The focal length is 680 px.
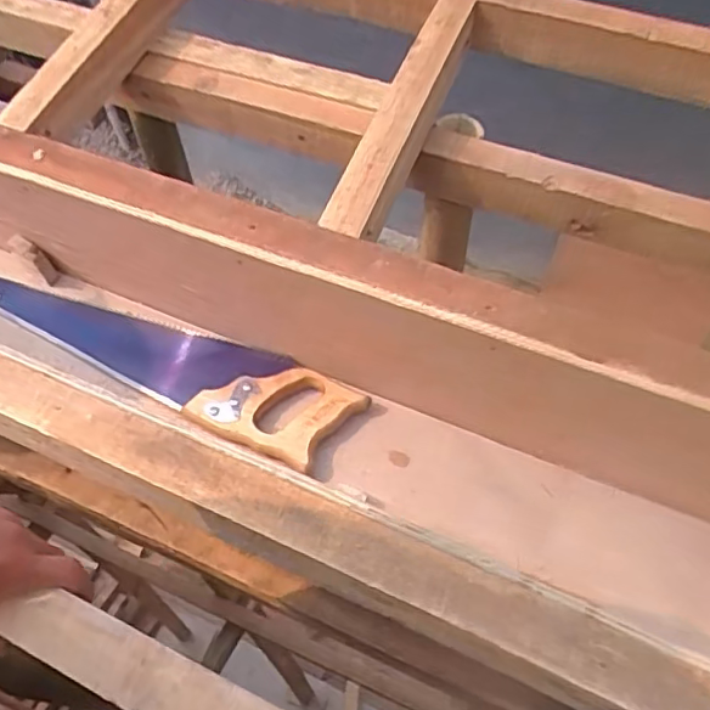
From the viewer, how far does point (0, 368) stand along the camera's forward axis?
610mm

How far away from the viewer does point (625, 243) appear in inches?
34.06

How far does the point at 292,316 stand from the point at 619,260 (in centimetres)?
43.3

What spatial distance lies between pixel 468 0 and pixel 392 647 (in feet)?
2.525

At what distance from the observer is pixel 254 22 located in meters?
1.041

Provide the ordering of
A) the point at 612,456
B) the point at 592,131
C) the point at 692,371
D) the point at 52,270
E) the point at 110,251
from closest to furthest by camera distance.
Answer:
the point at 692,371
the point at 612,456
the point at 110,251
the point at 52,270
the point at 592,131

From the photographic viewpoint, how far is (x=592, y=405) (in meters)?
0.659

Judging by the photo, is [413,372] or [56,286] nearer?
[413,372]

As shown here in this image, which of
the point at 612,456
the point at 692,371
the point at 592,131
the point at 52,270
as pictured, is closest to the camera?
the point at 692,371

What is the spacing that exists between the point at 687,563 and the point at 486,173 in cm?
49.8

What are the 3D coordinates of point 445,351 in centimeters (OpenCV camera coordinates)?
(9.1, -0.3, 69.1)

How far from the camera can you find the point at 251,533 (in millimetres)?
535

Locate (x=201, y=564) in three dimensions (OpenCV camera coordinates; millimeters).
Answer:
(-169, 230, 731)

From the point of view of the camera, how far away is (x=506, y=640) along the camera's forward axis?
1.597ft

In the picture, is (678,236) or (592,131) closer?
(678,236)

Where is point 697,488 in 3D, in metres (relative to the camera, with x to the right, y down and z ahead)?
(0.345, 0.135, 0.689)

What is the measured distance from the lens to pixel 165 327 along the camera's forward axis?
87.7 cm

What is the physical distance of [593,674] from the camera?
471 mm

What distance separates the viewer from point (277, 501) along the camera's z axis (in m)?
0.545

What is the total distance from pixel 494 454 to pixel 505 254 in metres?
0.299

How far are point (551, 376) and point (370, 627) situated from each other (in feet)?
1.013

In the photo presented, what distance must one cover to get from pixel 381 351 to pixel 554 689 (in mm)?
380

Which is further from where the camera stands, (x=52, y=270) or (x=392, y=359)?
(x=52, y=270)
